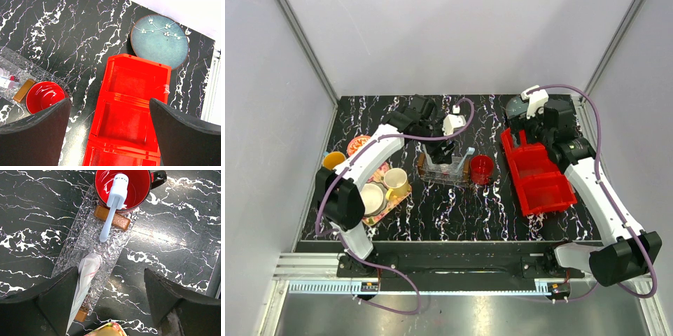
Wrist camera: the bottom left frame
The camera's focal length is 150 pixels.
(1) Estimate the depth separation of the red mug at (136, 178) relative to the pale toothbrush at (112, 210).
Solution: 4 inches.
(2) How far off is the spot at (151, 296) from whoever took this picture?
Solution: 5 inches.
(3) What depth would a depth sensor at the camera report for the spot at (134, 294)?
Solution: 13 inches.
